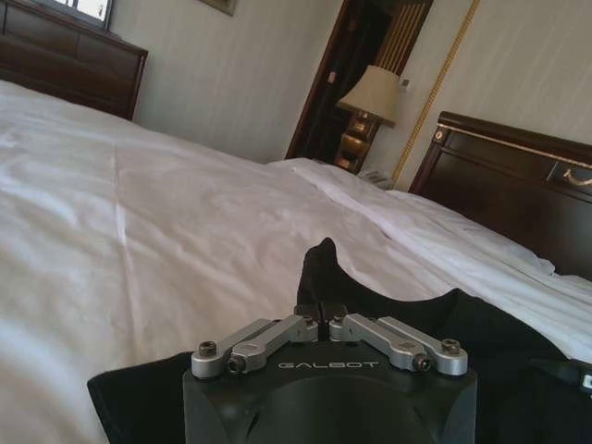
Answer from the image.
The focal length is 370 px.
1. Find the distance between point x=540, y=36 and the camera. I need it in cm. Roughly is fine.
Maybe 186cm.
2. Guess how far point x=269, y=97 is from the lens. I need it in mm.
Approximately 3487mm.
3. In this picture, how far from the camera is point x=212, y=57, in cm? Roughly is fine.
Somewhere near 311cm.
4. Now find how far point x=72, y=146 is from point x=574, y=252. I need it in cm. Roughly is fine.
Roughly 189cm in a straight line.
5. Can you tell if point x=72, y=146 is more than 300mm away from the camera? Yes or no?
yes
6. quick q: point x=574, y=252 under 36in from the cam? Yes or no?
no
